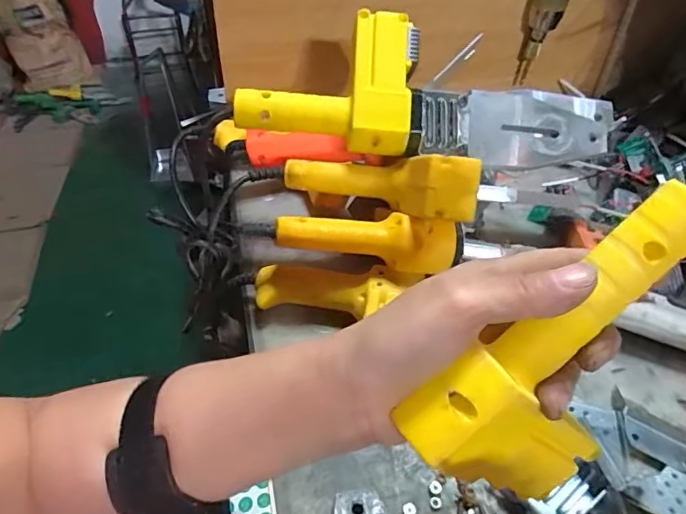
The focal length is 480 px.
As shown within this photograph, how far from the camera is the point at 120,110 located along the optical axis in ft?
7.372

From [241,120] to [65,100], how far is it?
2.314m

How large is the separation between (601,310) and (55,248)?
1.818 meters

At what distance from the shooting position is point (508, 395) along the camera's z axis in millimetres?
190

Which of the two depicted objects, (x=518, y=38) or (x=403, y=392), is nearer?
(x=403, y=392)

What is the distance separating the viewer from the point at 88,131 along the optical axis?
213.1 cm

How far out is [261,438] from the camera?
0.225 m

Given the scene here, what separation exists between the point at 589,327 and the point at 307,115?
290mm

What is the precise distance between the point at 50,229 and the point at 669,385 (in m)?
1.849

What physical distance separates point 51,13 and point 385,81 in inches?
100.03

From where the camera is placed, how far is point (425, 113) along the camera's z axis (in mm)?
426

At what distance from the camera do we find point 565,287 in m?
0.188

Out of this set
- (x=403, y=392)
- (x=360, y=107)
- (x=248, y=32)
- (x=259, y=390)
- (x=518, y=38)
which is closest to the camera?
(x=403, y=392)

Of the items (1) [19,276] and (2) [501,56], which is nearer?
(2) [501,56]

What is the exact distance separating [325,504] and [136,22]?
2.715 m

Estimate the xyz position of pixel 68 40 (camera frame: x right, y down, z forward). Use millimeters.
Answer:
(-1353, -1063, 2326)

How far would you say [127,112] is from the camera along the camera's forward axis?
2220 mm

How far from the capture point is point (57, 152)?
203.5 centimetres

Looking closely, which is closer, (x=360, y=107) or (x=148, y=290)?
(x=360, y=107)

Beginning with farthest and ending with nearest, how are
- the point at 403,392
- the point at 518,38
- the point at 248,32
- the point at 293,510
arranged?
the point at 518,38
the point at 248,32
the point at 293,510
the point at 403,392

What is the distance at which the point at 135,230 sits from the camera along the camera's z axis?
166.8 cm

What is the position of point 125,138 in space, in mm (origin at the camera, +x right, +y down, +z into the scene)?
(-913, -495, 1986)

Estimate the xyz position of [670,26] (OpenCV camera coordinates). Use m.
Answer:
(0.443, -0.312, 0.662)
